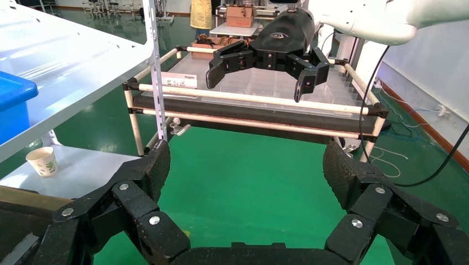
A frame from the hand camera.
### Check the length of the paper cup at (41, 157).
A. 9.5 cm
B. 37.7 cm
C. 19.0 cm
A.

